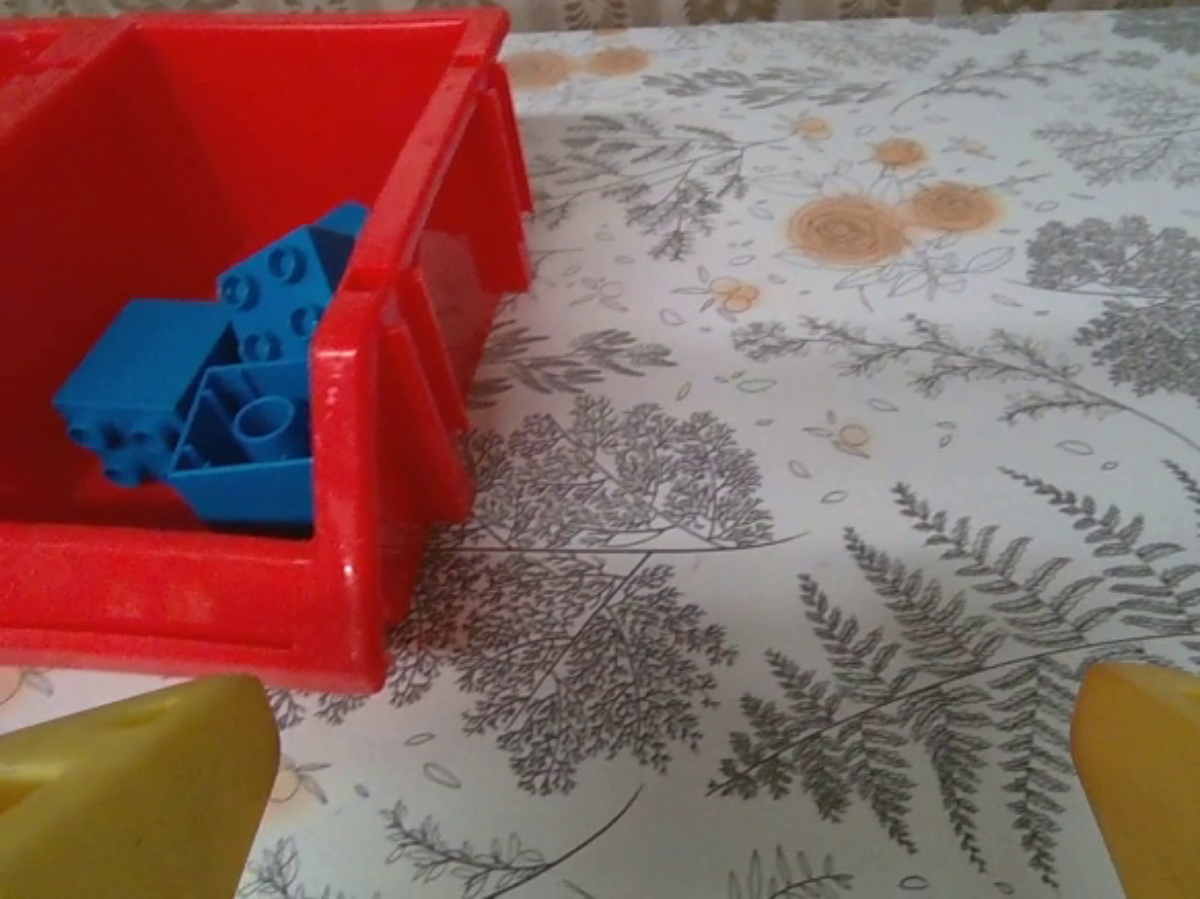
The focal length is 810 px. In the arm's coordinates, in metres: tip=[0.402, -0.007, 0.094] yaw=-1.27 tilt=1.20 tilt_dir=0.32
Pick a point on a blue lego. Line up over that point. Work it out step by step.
Blue lego: at (126, 400)
Where the gripper would land: (692, 884)
Offset right in the image ≈ -0.132 m
Offset up in the image ≈ 0.097 m
Image right, in the arm's axes = (cos(yaw), sin(yaw)) = (cos(-1.27), sin(-1.27)) = (0.296, -0.955)
Image up, in the arm's axes = (-sin(yaw), cos(yaw)) = (0.955, 0.296)
Move = offset right × image right + offset up × image up = -0.132 × (0.296, -0.955) + 0.097 × (0.955, 0.296) = (0.054, 0.155) m
New position = tip + move = (0.402, -0.007) + (0.054, 0.155) = (0.456, 0.148) m
Distance to move = √(0.054² + 0.155²) = 0.164 m
Lined up to begin with (within 0.02 m)? 0.164 ≥ 0.02, so no
